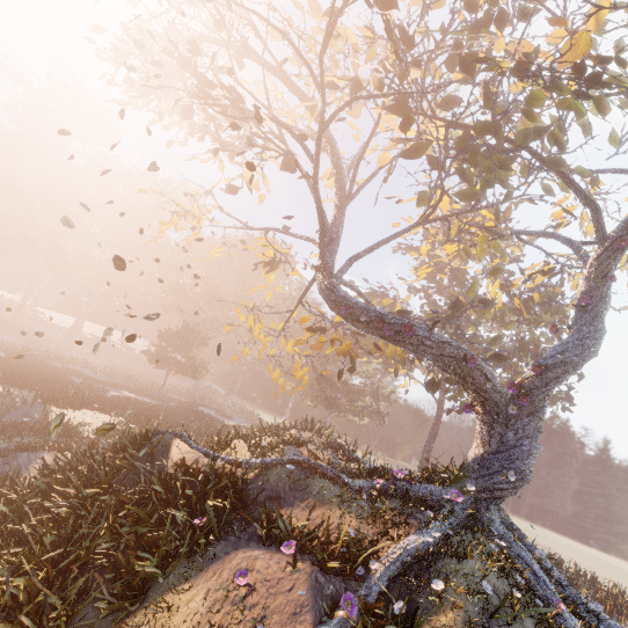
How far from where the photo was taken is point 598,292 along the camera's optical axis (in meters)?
12.1

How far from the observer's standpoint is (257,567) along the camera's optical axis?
23.6ft

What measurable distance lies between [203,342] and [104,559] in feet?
112

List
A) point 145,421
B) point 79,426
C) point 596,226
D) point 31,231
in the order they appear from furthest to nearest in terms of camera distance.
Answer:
point 31,231 > point 145,421 > point 79,426 > point 596,226

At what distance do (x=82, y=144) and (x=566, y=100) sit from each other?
246ft

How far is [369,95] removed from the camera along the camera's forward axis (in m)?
11.0

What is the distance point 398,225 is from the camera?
2223cm

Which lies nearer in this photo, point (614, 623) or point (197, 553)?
point (197, 553)

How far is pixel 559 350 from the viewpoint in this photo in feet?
37.4

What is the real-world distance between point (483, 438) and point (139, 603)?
33.6ft

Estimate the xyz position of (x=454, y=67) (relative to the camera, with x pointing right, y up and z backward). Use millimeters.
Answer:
(5774, 9985, -15616)

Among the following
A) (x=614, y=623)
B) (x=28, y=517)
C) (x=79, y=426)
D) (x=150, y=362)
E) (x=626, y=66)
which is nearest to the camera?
(x=626, y=66)

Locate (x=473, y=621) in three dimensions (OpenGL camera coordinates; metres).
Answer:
(3.14, -6.07, -6.92)

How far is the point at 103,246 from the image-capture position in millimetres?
66989

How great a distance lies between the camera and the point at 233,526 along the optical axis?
932 cm

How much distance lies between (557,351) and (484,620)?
25.6ft

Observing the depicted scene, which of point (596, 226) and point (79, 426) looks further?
point (79, 426)

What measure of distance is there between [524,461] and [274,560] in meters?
7.84

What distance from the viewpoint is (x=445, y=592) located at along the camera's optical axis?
731cm

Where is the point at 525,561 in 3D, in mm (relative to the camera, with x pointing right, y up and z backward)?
(5323, -6245, -8907)

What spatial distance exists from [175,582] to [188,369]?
34.5 m

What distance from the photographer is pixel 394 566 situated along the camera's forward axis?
776 cm
